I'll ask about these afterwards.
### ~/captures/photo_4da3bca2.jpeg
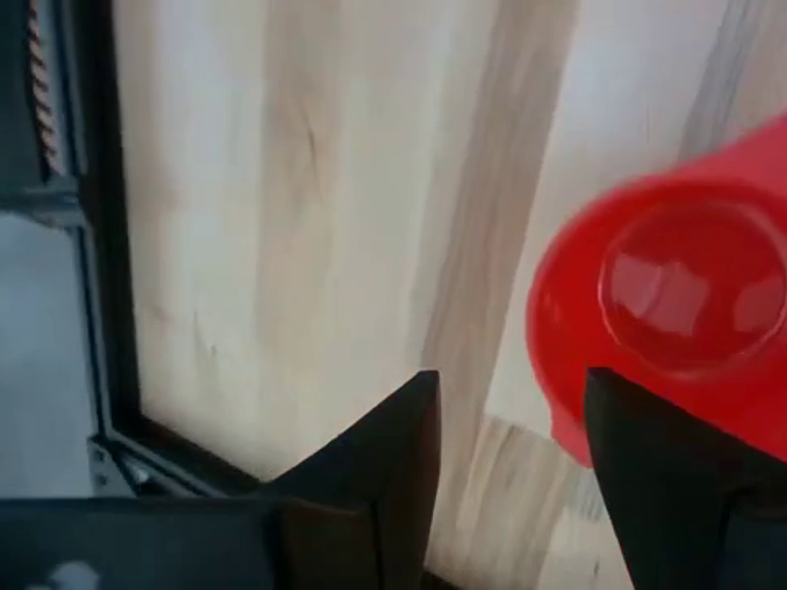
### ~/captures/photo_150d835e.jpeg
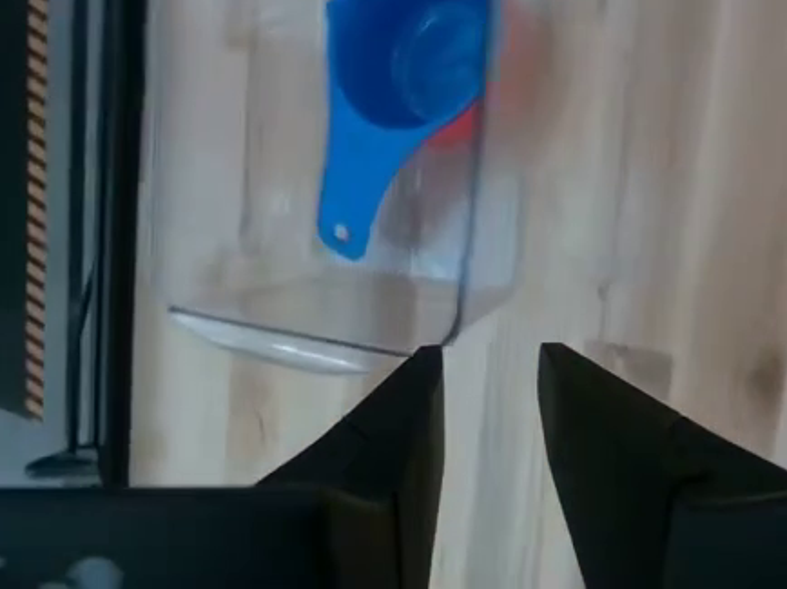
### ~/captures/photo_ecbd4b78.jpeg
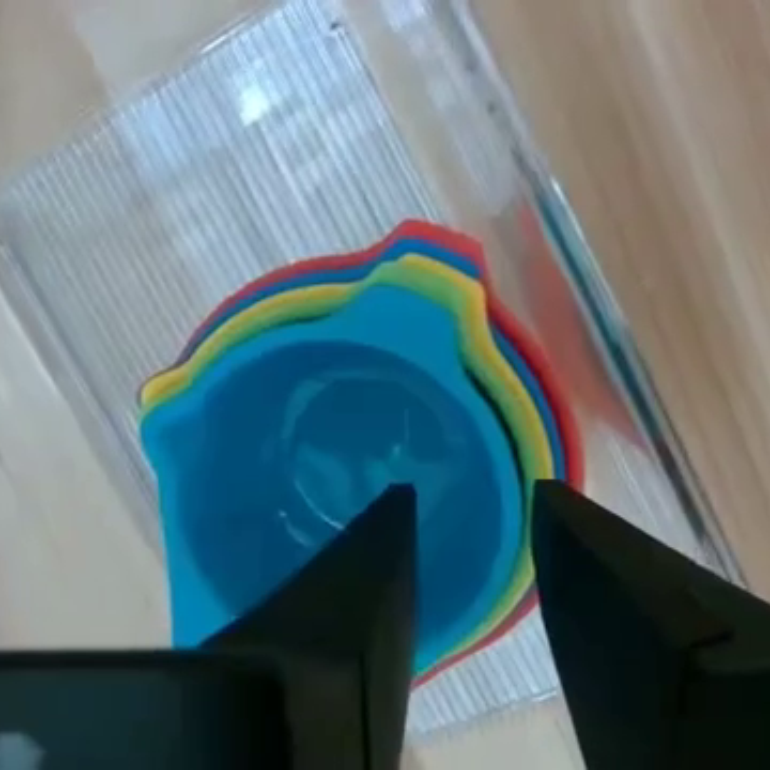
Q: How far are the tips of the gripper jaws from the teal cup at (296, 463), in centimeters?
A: 3.6
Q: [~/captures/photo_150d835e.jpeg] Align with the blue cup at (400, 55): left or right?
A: left
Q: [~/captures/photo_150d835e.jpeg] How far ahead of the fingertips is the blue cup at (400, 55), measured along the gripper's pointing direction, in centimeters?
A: 19.8
